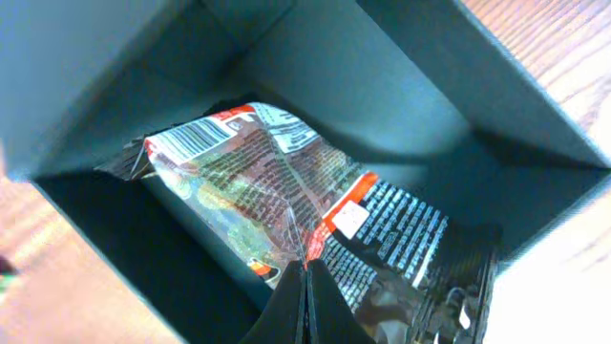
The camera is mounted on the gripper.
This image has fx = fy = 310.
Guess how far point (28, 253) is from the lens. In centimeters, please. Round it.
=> Estimated at 24 cm.
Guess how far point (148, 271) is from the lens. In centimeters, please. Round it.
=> Estimated at 16 cm.
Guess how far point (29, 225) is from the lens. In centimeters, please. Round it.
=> Estimated at 24 cm.
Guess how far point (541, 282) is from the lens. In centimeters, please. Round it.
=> Estimated at 21 cm.
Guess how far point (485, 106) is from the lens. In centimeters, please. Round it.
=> Estimated at 17 cm.
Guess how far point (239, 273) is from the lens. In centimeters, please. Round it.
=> Estimated at 22 cm.
